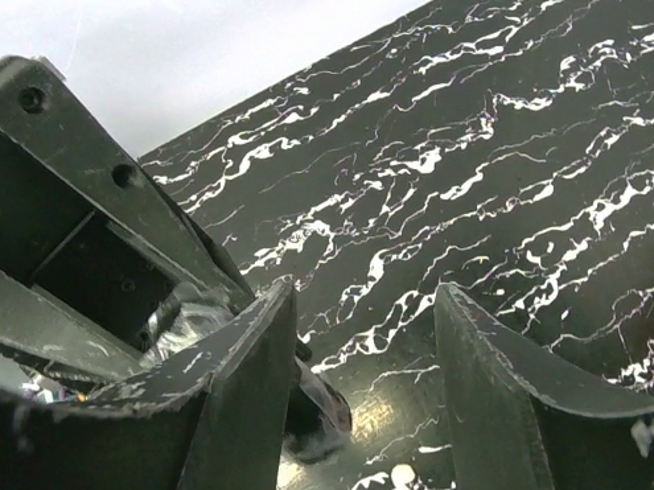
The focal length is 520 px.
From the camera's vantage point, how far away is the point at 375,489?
0.42 meters

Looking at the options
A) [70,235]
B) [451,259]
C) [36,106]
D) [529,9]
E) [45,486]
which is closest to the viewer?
[45,486]

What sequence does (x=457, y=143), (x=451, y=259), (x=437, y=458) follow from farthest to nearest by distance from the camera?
(x=457, y=143) > (x=451, y=259) > (x=437, y=458)

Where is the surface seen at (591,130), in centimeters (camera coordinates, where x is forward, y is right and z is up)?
(53.9, 28.8, 12.5)

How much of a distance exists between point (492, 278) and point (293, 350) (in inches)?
14.70

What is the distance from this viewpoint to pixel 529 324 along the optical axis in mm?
453

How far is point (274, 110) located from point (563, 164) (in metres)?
0.36

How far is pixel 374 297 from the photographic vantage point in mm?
503

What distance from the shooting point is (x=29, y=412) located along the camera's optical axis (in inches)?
1.66

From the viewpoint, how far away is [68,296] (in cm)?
18.9

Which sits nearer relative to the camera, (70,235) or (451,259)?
(70,235)

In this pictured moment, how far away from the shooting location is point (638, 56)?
573 millimetres

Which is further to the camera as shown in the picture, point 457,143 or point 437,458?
point 457,143

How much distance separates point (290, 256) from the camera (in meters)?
0.55

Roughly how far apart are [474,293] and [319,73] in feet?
1.23

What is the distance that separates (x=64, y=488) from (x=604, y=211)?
53.4cm

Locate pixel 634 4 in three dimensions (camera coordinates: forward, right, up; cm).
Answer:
(61.6, 39.2, 30.6)

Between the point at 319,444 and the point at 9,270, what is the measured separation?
0.11 meters

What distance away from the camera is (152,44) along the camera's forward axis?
2.059 ft

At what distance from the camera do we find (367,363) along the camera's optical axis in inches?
18.59

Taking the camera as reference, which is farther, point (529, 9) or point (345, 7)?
point (345, 7)

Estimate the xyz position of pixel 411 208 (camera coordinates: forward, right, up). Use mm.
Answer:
(544, 90, 39)

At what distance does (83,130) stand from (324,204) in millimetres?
421
